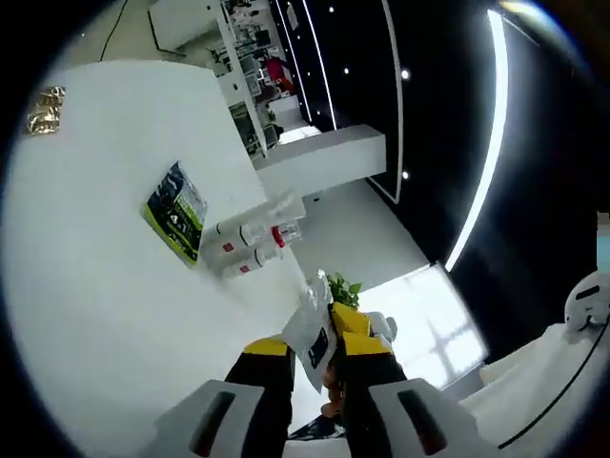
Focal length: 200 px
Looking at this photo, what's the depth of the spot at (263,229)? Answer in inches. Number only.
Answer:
12.3
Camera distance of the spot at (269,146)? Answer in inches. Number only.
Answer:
153.3
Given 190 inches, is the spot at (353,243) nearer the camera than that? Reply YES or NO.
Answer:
YES
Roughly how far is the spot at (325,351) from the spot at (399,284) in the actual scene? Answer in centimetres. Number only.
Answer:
285.3
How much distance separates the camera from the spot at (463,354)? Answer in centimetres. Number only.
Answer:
181.2
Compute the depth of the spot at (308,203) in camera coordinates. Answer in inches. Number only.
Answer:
151.5
